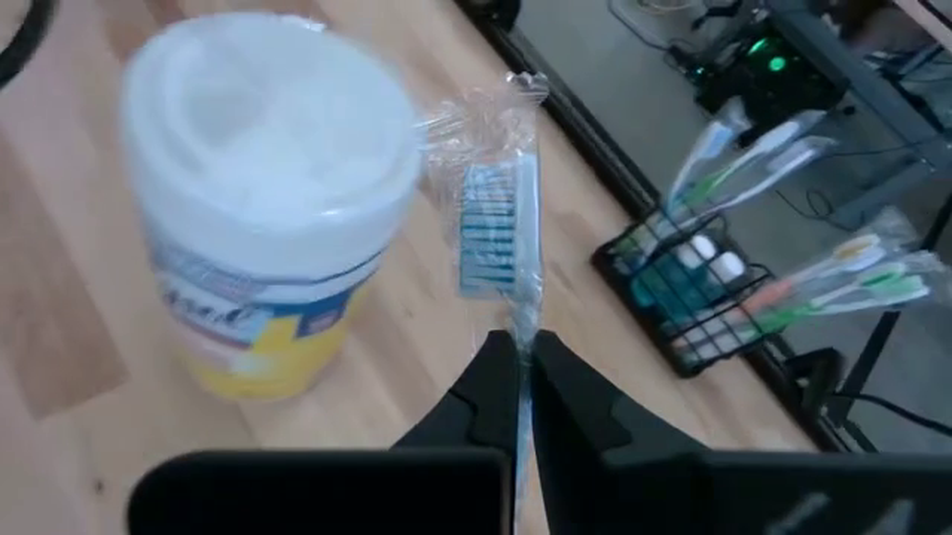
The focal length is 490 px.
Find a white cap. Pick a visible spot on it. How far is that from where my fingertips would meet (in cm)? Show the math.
Where the fingertips would meet: pixel (523, 350), depth ≈ 10.9 cm
White cap: pixel (699, 250), depth ≈ 42.8 cm
Ahead = object depth - fingertip depth = 42.8 - 10.9 = 31.9 cm
Right of the fingertips ≈ 18.8 cm
Down from the fingertips ≈ -3.4 cm
Straight-line distance = √(ahead² + right² + down²) = √(31.9² + 18.8² + (-3.4)²) = 37.2 cm
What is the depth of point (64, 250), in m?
0.312
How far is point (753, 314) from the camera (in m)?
0.414
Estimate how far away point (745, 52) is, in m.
2.449
